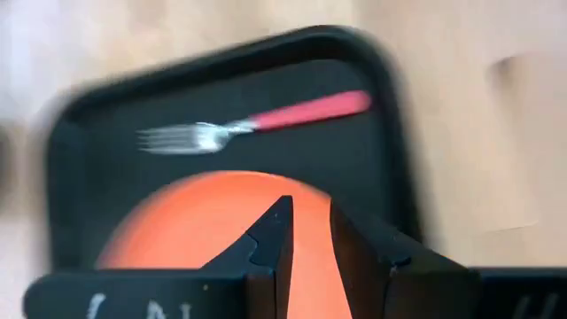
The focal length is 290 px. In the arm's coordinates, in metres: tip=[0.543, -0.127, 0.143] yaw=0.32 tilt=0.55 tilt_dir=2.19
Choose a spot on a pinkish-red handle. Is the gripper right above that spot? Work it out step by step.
Pinkish-red handle: at (347, 103)
Going straight down, the gripper lands at: (327, 212)
Gap right in the picture ≈ 0.021 m
Gap up in the picture ≈ 0.091 m
Picture right, in the arm's axes = (cos(yaw), sin(yaw)) = (cos(0.32), sin(0.32)) = (0.949, 0.315)
Picture up, in the arm's axes = (-sin(yaw), cos(yaw)) = (-0.315, 0.949)
Move = gap right · picture right + gap up · picture up = 0.021 · (0.949, 0.315) + 0.091 · (-0.315, 0.949) = (-0.009, 0.093) m
Target = tip + move = (0.543, -0.127) + (-0.009, 0.093) = (0.534, -0.034) m
Length of the move = √((-0.009)² + 0.093²) = 0.093 m
Lined up (within 0.02 m)? 0.093 ≥ 0.02, so no
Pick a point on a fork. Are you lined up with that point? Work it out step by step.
Fork: at (199, 137)
Going straight down, the gripper lands at: (327, 212)
Gap right in the picture ≈ -0.117 m
Gap up in the picture ≈ 0.070 m
Picture right, in the arm's axes = (cos(yaw), sin(yaw)) = (cos(0.32), sin(0.32)) = (0.949, 0.315)
Picture up, in the arm's axes = (-sin(yaw), cos(yaw)) = (-0.315, 0.949)
Move = gap right · picture right + gap up · picture up = -0.117 · (0.949, 0.315) + 0.070 · (-0.315, 0.949) = (-0.133, 0.030) m
Target = tip + move = (0.543, -0.127) + (-0.133, 0.030) = (0.410, -0.097) m
Length of the move = √((-0.133)² + 0.030²) = 0.136 m
Lined up (within 0.02 m)? 0.136 ≥ 0.02, so no
